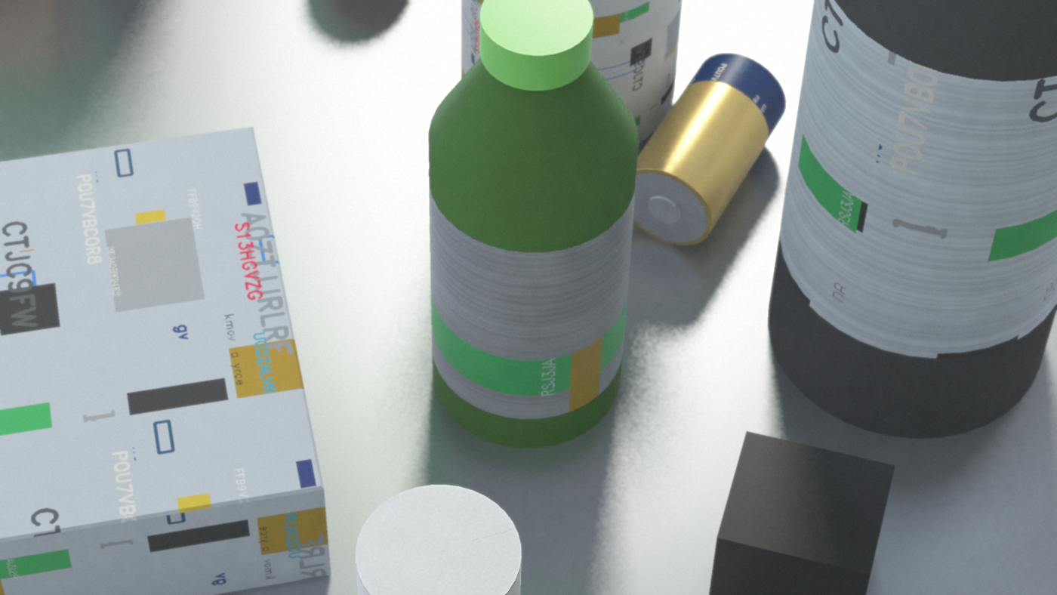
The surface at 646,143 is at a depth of 0.819 m.
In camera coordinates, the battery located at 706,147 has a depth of 0.774 m.
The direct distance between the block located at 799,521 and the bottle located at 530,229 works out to 0.110 m.
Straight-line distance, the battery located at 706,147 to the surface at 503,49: 0.159 m.
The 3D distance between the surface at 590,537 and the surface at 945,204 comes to 0.147 m.
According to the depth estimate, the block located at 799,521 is 0.667 m from the camera.
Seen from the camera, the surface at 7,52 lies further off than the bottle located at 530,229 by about 0.183 m.
